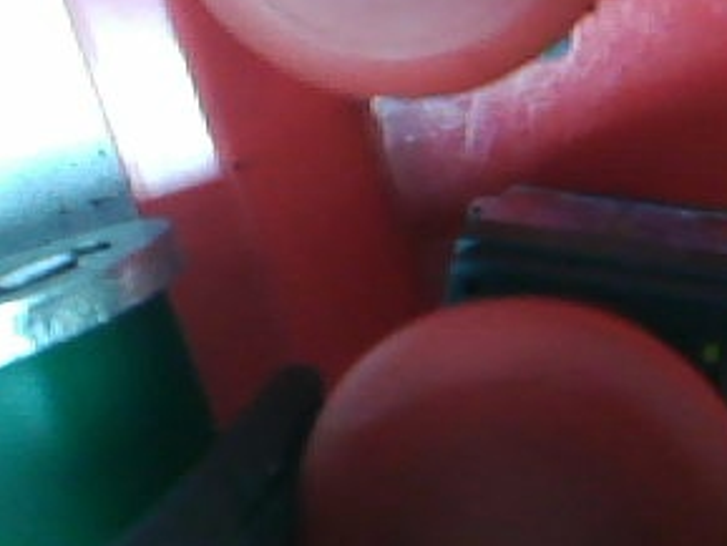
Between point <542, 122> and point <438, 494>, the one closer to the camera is point <438, 494>.
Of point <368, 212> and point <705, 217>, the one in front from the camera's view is point <705, 217>.
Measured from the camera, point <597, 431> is 8.9cm away.
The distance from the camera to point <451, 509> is 9.0cm.
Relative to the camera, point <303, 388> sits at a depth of 11.1cm.
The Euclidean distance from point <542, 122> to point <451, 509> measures 9.2cm.
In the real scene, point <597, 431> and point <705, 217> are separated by 6.4cm, point to point.
